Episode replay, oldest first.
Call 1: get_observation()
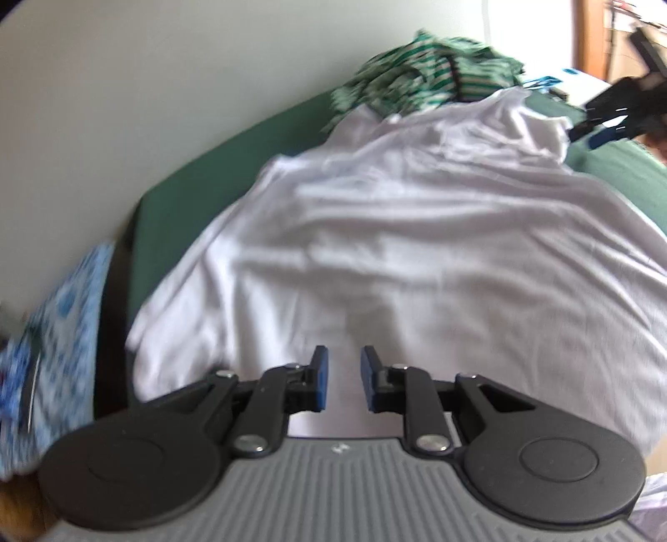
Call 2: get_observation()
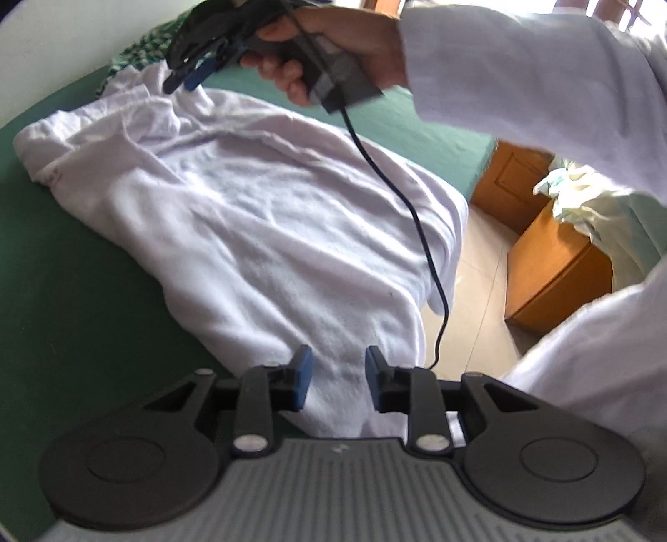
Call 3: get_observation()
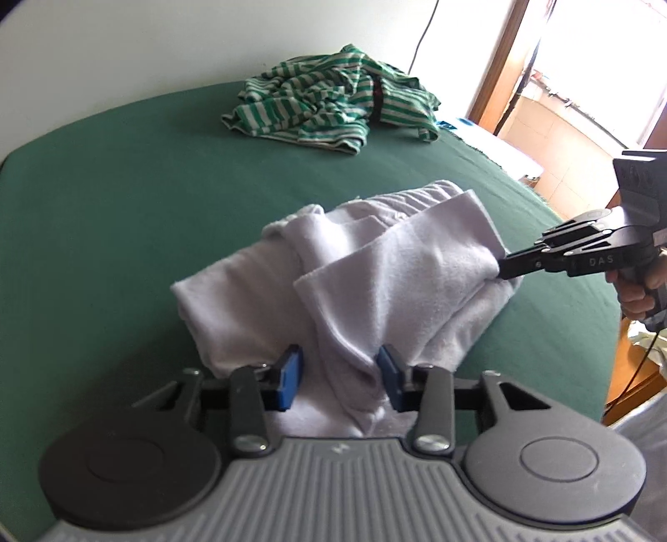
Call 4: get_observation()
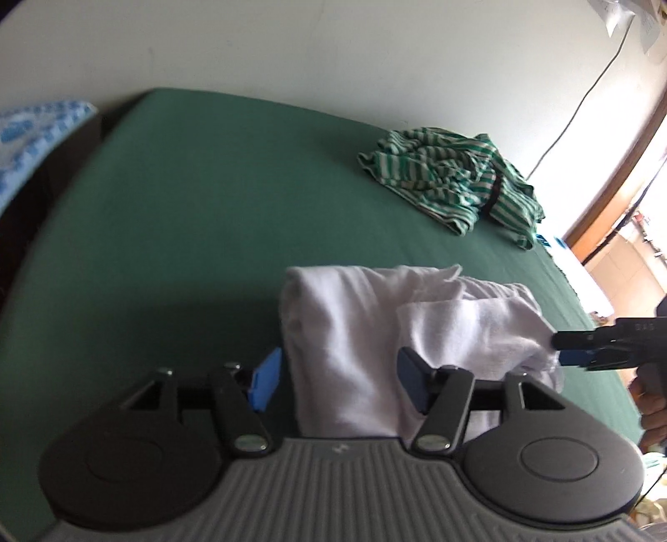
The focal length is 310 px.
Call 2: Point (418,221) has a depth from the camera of 249 mm.
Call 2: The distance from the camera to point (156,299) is 171 mm.
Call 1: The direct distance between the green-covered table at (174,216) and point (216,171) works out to 118 mm.
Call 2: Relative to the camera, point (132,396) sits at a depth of 132 mm.
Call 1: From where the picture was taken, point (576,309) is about 196 mm away.
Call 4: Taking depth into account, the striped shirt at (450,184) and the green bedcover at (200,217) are 380 mm apart.
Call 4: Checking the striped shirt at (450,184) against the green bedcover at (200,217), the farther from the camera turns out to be the striped shirt.
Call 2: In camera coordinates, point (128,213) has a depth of 189 mm.
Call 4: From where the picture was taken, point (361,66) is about 546 mm away.
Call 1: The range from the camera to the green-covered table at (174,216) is 462 mm.
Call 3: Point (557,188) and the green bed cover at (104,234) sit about 2946 mm from each other.
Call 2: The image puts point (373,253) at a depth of 227 mm.
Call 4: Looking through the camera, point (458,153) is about 504 mm away.
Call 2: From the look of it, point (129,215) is 188 mm from the camera.
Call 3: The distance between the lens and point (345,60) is 431 mm.
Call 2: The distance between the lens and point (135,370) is 142 mm.
